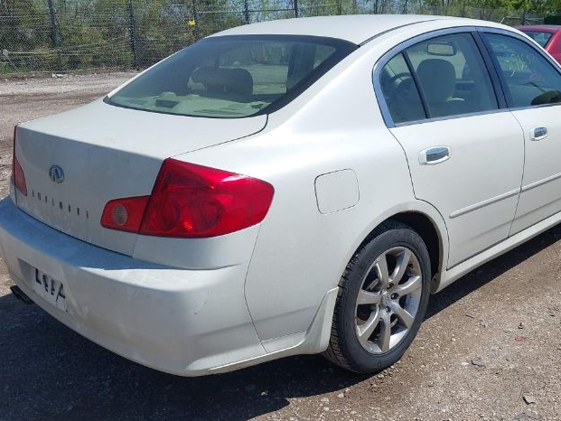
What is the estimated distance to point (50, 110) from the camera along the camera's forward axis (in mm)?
12148

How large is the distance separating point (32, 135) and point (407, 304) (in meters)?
1.98

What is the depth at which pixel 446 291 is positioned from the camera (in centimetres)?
387

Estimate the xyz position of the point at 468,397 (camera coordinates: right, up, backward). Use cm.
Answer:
(88, -88, -274)

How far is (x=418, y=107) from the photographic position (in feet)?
9.91

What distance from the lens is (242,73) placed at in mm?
3066

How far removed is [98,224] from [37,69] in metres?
19.6

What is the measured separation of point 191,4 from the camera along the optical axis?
22.0 m

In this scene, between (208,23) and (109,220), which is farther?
(208,23)

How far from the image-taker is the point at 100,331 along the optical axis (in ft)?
7.99

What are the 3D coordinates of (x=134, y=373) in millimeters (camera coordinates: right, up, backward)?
(-730, -816, -3016)

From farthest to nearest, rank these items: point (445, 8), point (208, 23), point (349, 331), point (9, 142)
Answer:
point (445, 8), point (208, 23), point (9, 142), point (349, 331)

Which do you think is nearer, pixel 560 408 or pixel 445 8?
pixel 560 408

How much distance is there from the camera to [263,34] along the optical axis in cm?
340

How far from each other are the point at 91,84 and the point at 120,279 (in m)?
16.8

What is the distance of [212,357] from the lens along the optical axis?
90.5 inches

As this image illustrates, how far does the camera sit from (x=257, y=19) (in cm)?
2296

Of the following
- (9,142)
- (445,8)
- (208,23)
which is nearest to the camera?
(9,142)

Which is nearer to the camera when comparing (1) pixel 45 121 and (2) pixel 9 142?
(1) pixel 45 121

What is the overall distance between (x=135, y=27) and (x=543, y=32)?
14562 mm

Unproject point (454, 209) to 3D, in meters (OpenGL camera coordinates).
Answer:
(0.90, 0.01, -3.05)

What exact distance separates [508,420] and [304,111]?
5.33ft

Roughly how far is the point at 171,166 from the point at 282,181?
420 mm
